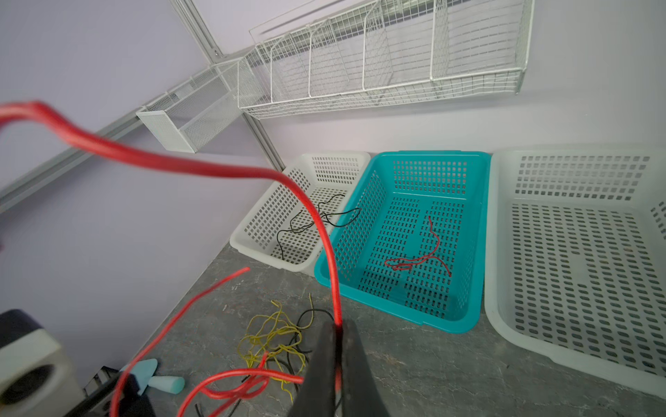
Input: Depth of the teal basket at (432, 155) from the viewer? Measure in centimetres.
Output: 52.8 cm
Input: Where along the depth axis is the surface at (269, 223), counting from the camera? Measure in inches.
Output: 25.8 in
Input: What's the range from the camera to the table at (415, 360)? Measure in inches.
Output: 14.7 in
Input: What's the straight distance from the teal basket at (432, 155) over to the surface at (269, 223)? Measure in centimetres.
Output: 45.2 cm
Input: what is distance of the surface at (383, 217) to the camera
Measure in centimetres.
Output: 58.9 cm
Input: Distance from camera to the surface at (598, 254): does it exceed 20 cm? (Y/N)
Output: Y
